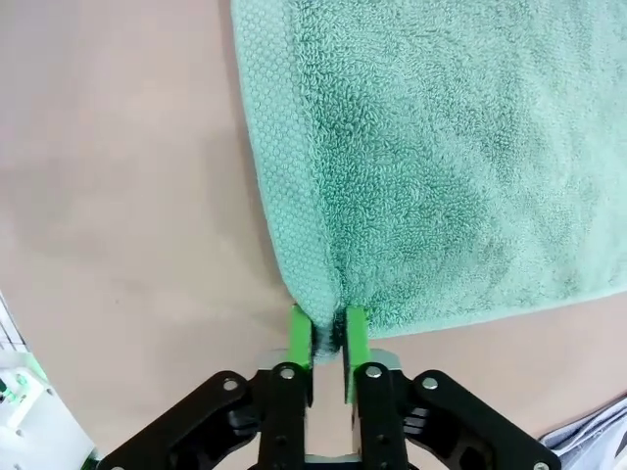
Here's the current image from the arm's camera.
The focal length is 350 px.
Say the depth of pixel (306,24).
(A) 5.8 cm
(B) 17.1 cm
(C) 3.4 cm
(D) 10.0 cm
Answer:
(D) 10.0 cm
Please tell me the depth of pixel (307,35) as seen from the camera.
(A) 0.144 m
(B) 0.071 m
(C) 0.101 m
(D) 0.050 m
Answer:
(C) 0.101 m
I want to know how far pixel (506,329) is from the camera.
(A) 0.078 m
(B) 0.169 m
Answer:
(B) 0.169 m
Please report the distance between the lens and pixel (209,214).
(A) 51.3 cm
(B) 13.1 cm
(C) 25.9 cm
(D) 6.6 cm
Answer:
(B) 13.1 cm
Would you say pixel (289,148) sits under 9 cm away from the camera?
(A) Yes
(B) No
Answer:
(B) No
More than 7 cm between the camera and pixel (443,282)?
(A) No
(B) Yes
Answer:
(B) Yes
